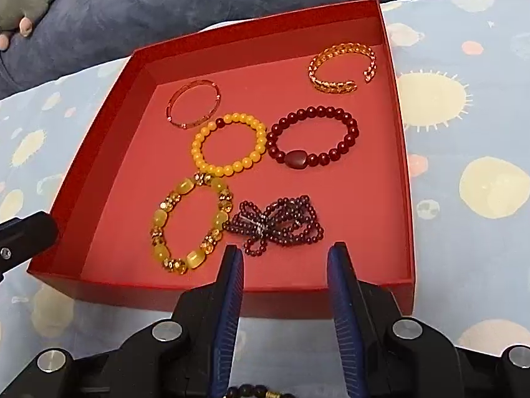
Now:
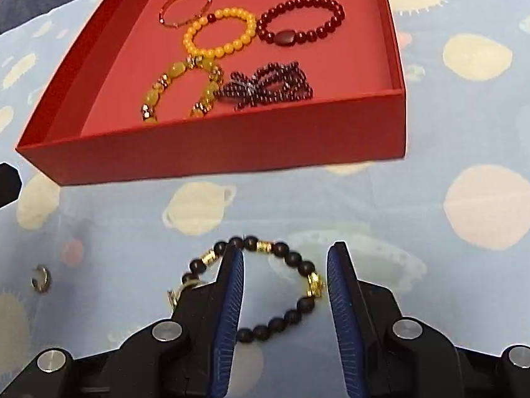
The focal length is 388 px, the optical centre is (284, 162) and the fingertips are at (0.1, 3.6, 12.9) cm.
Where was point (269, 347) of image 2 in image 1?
out of view
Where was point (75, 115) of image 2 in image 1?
[85, 225]
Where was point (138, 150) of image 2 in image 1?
[148, 290]
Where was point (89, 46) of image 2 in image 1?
[97, 147]
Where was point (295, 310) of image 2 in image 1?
out of view
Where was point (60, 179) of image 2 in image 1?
[72, 294]
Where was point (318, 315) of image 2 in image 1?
out of view
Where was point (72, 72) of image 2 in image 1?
[79, 181]
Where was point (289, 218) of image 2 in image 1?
[297, 369]
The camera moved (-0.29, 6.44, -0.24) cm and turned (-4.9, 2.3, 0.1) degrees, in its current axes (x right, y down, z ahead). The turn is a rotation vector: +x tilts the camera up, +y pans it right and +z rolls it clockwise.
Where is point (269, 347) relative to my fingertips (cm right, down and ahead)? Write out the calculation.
In image 1: out of view, so can't triangulate
Depth by eye ≈ 15.9 cm
Right of the camera ≈ -0.6 cm
Down from the camera ≈ 8.2 cm
Offset = (right, down, depth) - fingertips = (-0.6, 8.2, 15.9) - (0.1, 3.6, 12.9) = (-0.7, 4.6, 3.0) cm
Between the fingers? no
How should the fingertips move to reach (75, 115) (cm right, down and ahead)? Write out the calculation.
In image 1: (85, 225)
Lens distortion: too large to triangulate
Depth by eye ≈ 27.2 cm
Right of the camera ≈ -16.4 cm
Down from the camera ≈ -3.7 cm
Offset = (right, down, depth) - fingertips = (-16.4, -3.7, 27.2) - (0.1, 3.6, 12.9) = (-16.5, -7.3, 14.3) cm
Between the fingers? no
